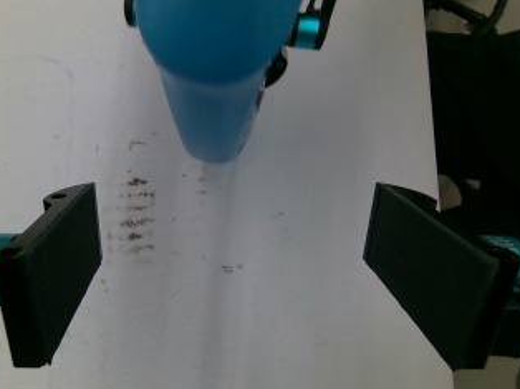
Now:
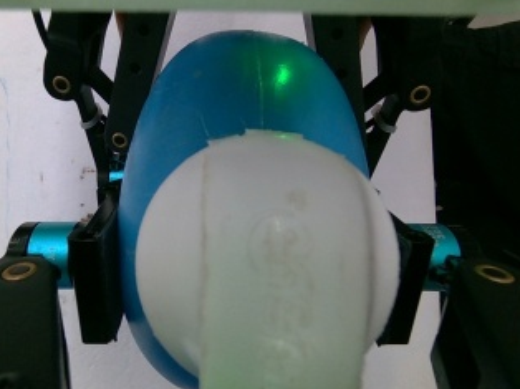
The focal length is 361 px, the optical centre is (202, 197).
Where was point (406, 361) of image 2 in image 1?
hidden
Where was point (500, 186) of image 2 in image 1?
[512, 175]
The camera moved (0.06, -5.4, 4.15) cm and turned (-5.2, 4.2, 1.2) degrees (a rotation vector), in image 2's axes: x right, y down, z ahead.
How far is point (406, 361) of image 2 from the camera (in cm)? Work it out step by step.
In image 1: hidden, so can't triangulate
Estimated depth: about 24.4 cm
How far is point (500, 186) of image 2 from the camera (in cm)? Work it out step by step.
In image 1: (512, 175)
Lens distortion: small
Without the rotation = (512, 175) rotated by (5.2, -4.2, -1.2) degrees = (471, 138)
Shift in y = 138 - 186 = -48 px
Pixels from centre = 138 - 197 = -59 px
Depth = (focal length * move down - pixels from centre * move ahead) / shift = (361 * (-5.4) - (-59) * 4.15) / (-48) = (-1949.4 - (-244.85)) / (-48) = -1704.55 / (-48) = 35.5 cm
